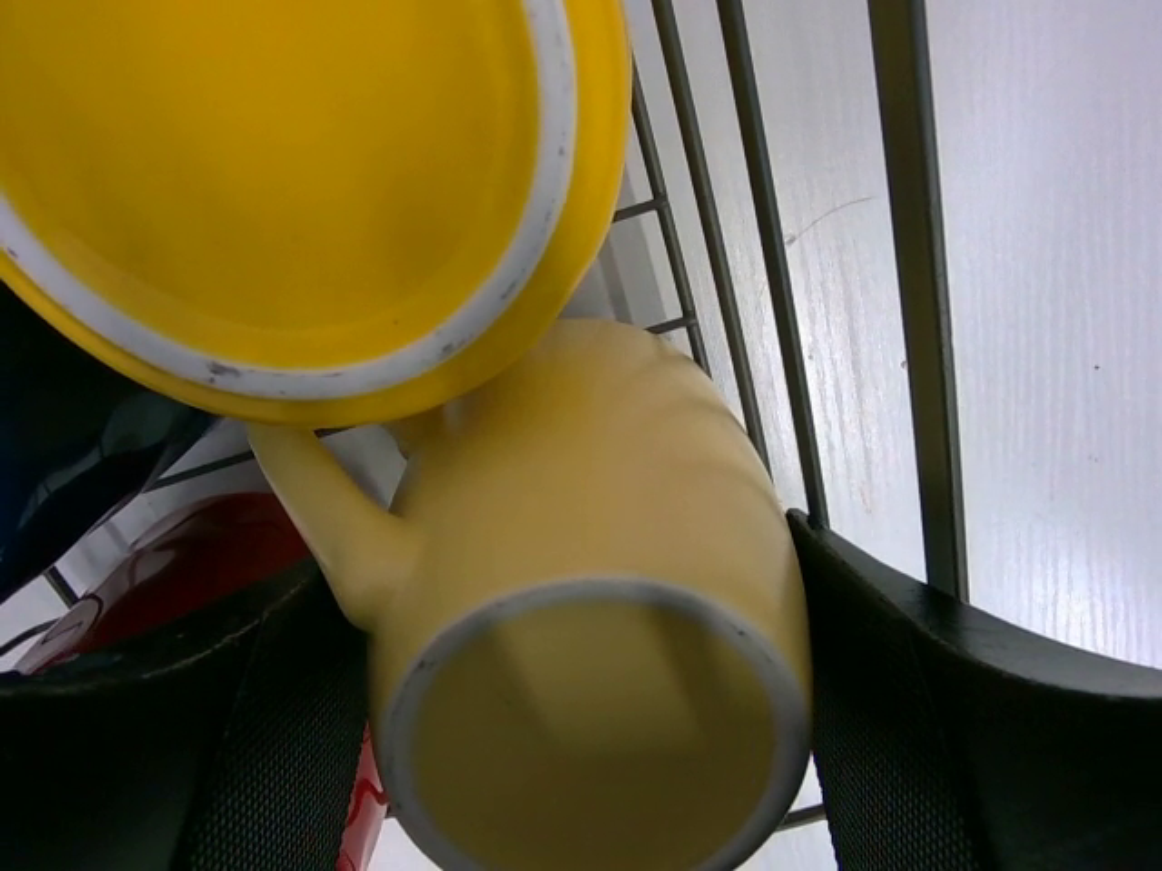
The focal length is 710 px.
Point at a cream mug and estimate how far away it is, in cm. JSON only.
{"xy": [574, 590], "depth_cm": 8.3}
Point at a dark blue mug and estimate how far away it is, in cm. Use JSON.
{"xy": [86, 436], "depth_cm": 10.5}
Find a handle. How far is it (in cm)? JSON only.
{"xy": [365, 548], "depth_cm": 9.7}
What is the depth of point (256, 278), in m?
0.085
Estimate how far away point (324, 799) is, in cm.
10.9
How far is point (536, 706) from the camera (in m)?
0.089
